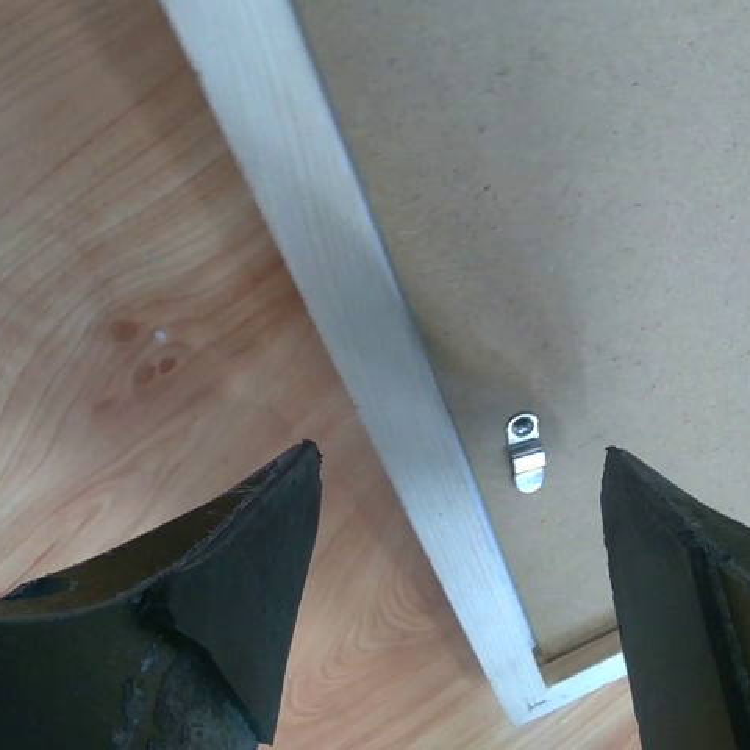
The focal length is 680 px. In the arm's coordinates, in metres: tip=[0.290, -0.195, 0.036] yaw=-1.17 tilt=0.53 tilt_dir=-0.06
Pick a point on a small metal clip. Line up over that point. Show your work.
Small metal clip: at (524, 425)
Spot straight below the gripper: (453, 449)
Gap right in the picture ~ 0.019 m
Gap up in the picture ~ -0.001 m
Picture right, in the arm's axes = (cos(yaw), sin(yaw)) = (cos(-1.17), sin(-1.17)) = (0.390, -0.921)
Picture up, in the arm's axes = (-sin(yaw), cos(yaw)) = (0.921, 0.390)
Move = gap right * picture right + gap up * picture up = 0.019 * (0.390, -0.921) + (-0.001) * (0.921, 0.390) = (0.006, -0.018) m
Goal = tip + move = (0.290, -0.195) + (0.006, -0.018) = (0.296, -0.213) m
Distance to move = sqrt(0.006**2 + (-0.018)**2) = 0.019 m
Lined up before moving (within 0.02 m)? 0.019 < 0.02, so yes
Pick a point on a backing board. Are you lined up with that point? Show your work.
Backing board: at (744, 210)
Spot straight below the gripper: (453, 449)
Gap right in the picture ~ 0.066 m
Gap up in the picture ~ 0.051 m
Picture right, in the arm's axes = (cos(yaw), sin(yaw)) = (cos(-1.17), sin(-1.17)) = (0.390, -0.921)
Picture up, in the arm's axes = (-sin(yaw), cos(yaw)) = (0.921, 0.390)
Move = gap right * picture right + gap up * picture up = 0.066 * (0.390, -0.921) + 0.051 * (0.921, 0.390) = (0.073, -0.041) m
Goal = tip + move = (0.290, -0.195) + (0.073, -0.041) = (0.363, -0.236) m
Distance to move = sqrt(0.073**2 + (-0.041)**2) = 0.084 m
Lined up (within 0.02 m)? 0.084 >= 0.02, so no
